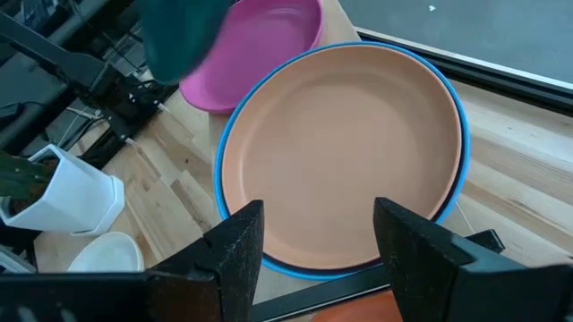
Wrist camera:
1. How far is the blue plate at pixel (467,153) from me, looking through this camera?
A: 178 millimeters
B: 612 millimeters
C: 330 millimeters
A
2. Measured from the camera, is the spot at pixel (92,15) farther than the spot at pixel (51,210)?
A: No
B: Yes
B
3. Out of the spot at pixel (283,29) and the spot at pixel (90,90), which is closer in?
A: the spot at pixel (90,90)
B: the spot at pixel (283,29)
B
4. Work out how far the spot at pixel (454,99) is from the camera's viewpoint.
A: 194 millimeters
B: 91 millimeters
A
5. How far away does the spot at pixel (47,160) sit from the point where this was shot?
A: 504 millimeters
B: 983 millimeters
A
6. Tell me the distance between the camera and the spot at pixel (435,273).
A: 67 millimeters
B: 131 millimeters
A
